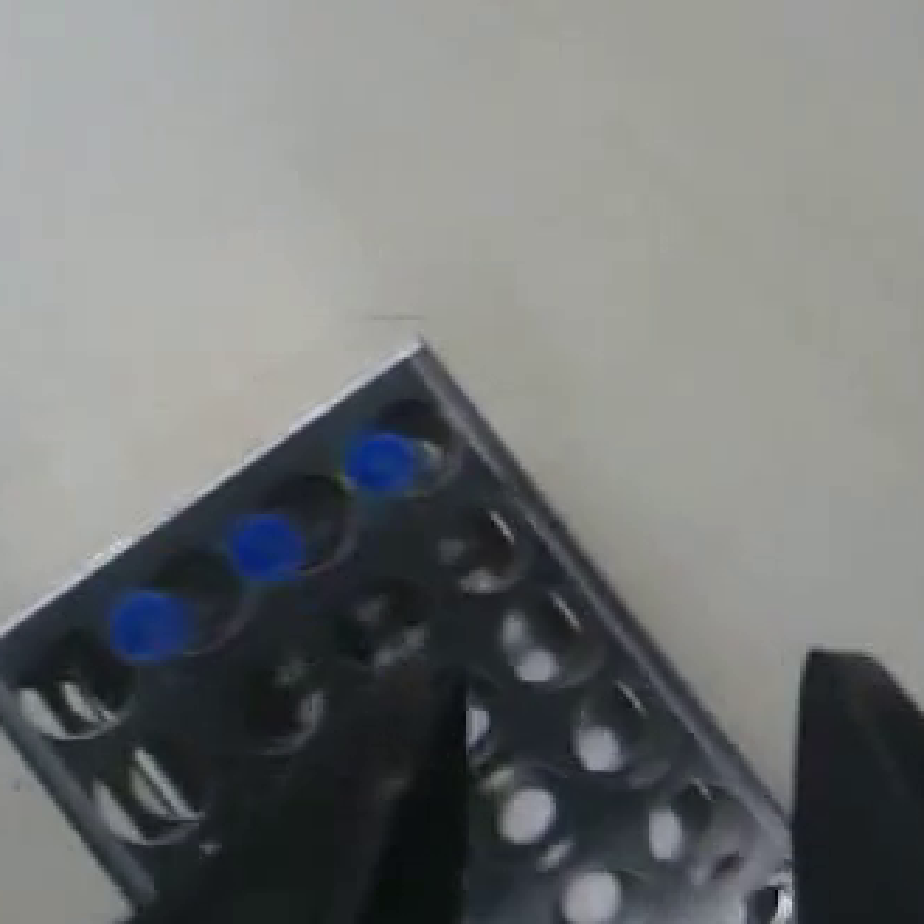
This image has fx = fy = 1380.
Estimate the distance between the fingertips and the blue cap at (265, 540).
approximately 5.6 in
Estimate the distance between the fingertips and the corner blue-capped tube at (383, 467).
approximately 5.5 in
